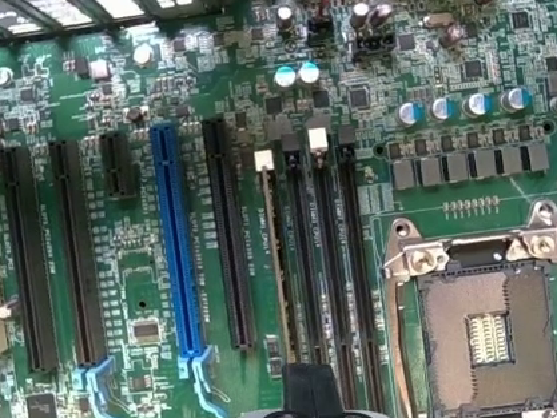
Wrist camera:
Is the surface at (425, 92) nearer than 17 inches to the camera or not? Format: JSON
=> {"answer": true}
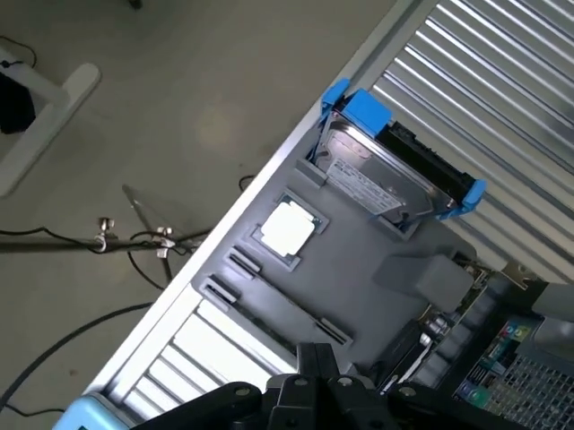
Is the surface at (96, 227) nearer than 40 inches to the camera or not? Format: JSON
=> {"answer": false}
